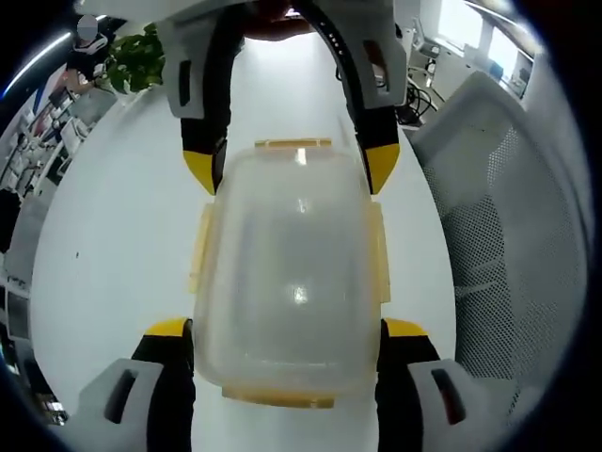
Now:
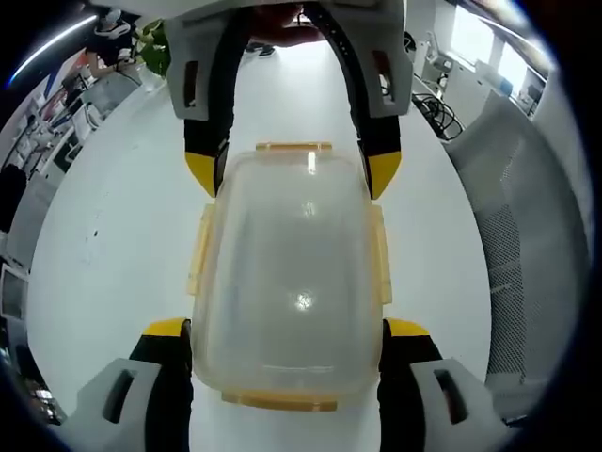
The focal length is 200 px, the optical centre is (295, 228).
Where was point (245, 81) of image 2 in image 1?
hidden
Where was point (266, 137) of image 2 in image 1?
hidden
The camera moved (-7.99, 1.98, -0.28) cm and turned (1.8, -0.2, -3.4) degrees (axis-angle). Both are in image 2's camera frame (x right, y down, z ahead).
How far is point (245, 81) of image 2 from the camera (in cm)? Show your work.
Same point in image 1: hidden, so can't triangulate
Estimated depth: about 39.0 cm
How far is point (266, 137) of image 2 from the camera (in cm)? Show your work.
Same point in image 1: hidden, so can't triangulate
Estimated depth: about 27.0 cm
